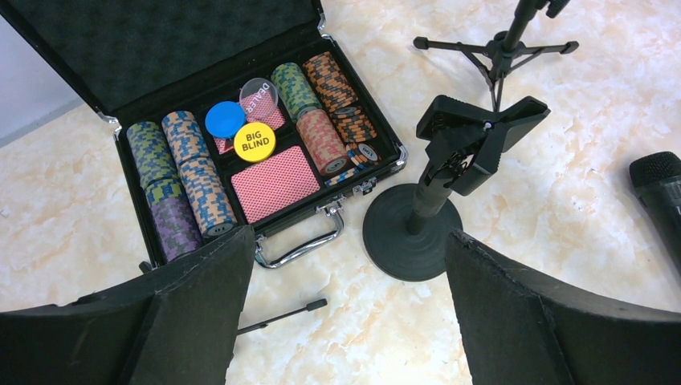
Between the surface at x=533, y=293 and the surface at x=177, y=79, the greater distance from the camera belongs to the surface at x=177, y=79.
Seen from the camera, the surface at x=471, y=50 lies at a depth of four hundred thirty-nine millimetres.
Along the camera's viewing axis, the surface at x=181, y=169 is three hundred eighty-eight millimetres out.
Looking through the camera, the surface at x=62, y=103 is about four hundred eighty-six millimetres away.
The surface at x=337, y=148 lies at roughly three hundred eighty-two millimetres from the camera.
